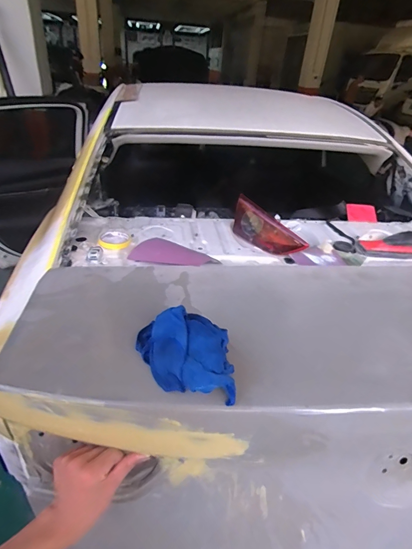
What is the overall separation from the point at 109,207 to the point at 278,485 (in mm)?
953

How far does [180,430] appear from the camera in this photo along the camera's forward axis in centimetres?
43.7

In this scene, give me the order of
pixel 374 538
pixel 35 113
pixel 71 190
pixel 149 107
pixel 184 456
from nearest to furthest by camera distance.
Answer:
pixel 184 456 → pixel 374 538 → pixel 71 190 → pixel 149 107 → pixel 35 113

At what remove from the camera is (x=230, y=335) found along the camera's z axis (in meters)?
0.53

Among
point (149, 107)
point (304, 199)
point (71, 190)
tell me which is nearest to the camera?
point (71, 190)

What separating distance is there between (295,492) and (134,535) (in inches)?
9.56

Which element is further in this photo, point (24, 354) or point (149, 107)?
point (149, 107)

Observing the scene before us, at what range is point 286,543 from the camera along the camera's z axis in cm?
50.3

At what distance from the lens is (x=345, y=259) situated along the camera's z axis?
93.8 cm

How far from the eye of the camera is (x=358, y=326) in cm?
57.3

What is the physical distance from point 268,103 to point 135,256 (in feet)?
4.61

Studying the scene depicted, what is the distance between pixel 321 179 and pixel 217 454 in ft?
6.66

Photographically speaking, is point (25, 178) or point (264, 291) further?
point (25, 178)

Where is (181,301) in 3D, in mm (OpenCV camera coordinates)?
(-48, 51, 645)

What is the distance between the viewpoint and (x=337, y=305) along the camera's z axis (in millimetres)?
631

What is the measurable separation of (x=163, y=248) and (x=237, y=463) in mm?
562

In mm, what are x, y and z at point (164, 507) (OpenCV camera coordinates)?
(-60, 338, 490)

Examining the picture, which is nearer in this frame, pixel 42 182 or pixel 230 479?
pixel 230 479

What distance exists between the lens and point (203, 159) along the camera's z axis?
2.39 m

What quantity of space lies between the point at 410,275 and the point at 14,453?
102.2 centimetres

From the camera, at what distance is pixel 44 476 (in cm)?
52.1

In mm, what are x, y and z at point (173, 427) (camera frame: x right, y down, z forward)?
(-43, 198, 435)

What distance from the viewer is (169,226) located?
1.04 meters
